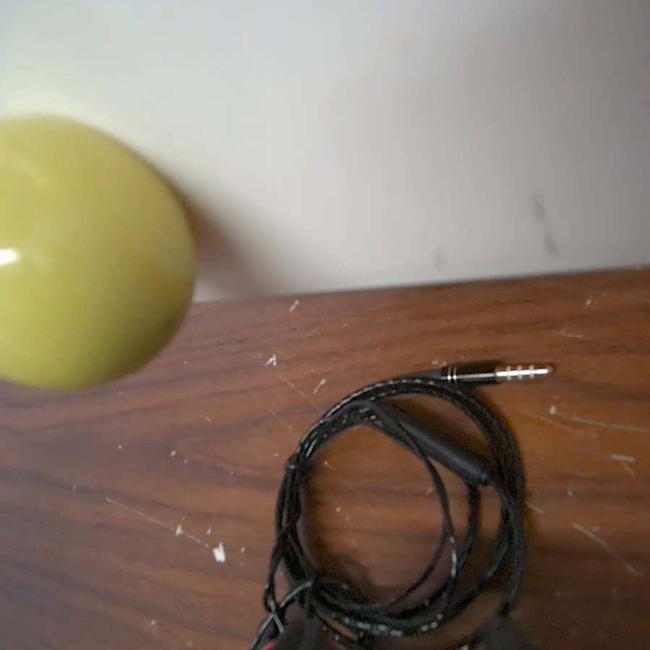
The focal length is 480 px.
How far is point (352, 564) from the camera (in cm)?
13.6
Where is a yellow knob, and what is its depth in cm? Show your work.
Pixel: (43, 234)
Edge pixels: (4, 378), (88, 127)
Span in pixels = sqrt((88 - 4)^2 + (378 - 127)^2) = 265 px
Real span ≈ 2.9 cm
Depth = focal length * real span / span in pixels = 480 * 2.9 / 265 = 5.3 cm
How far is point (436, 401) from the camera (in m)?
0.15
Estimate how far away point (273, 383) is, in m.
0.19
